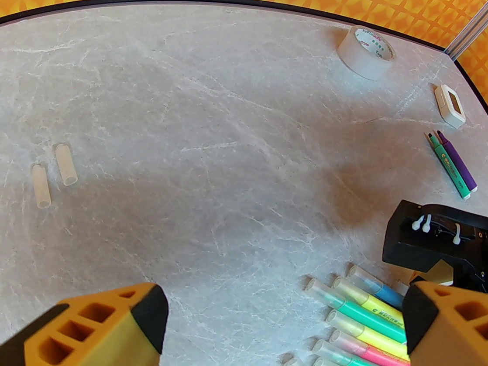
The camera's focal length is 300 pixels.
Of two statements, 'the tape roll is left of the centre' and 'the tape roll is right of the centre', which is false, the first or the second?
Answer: the first
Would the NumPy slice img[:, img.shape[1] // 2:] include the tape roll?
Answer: yes
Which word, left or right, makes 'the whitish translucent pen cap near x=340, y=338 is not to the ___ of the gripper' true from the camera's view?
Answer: left
